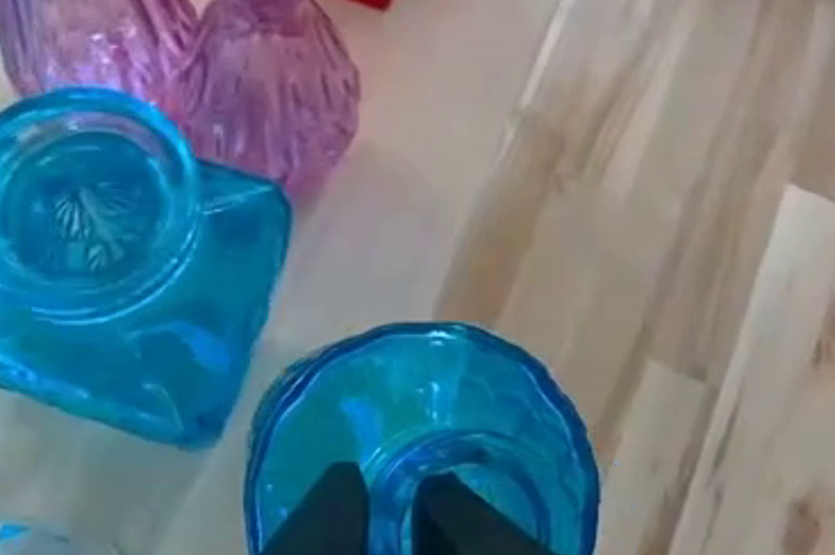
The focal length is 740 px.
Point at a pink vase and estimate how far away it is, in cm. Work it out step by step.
Position in the image: (265, 105)
Opposite edges: (189, 55), (358, 88)
Size in the image = sqrt((358 - 189)**2 + (88 - 55)**2) = 172 px
Physical size ~ 5.4 cm
Distance from the camera = focal length * physical size / size in the image = 740 * 5.4 / 172 = 23.2 cm
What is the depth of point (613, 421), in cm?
41.0
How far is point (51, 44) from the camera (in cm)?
22.0
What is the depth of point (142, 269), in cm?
15.8
